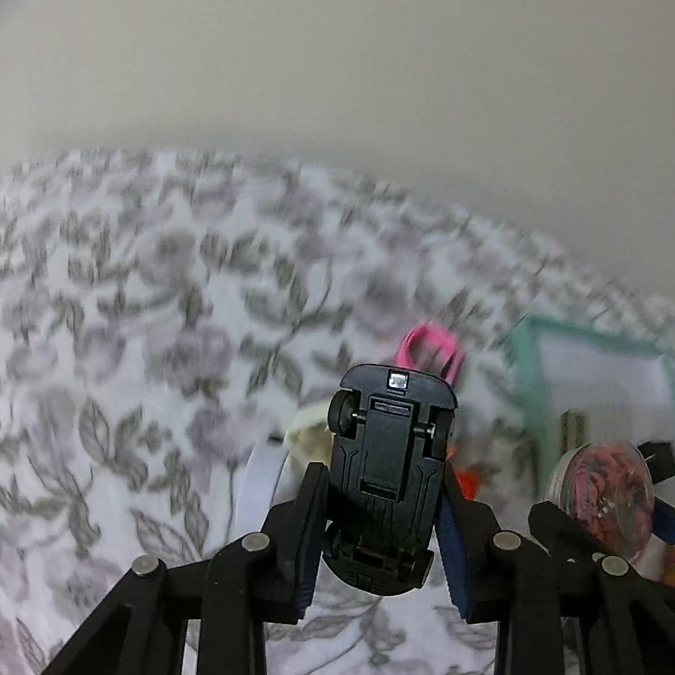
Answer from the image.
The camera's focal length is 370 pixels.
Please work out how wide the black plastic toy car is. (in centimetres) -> 3.3
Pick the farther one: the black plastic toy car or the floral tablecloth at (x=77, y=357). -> floral tablecloth
